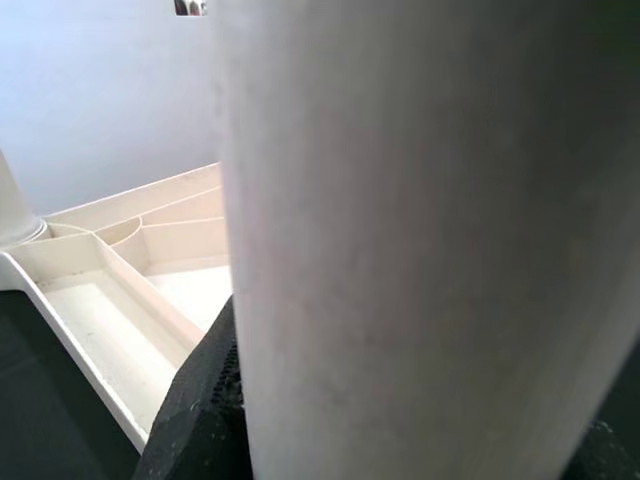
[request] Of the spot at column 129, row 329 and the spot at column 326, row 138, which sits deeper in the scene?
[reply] the spot at column 129, row 329
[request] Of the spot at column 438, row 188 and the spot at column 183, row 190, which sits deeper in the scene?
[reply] the spot at column 183, row 190
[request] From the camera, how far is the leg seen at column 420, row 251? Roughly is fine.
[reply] ~2 inches
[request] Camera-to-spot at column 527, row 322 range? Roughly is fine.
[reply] ~2 inches
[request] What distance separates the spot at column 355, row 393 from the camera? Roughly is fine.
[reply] ~2 inches
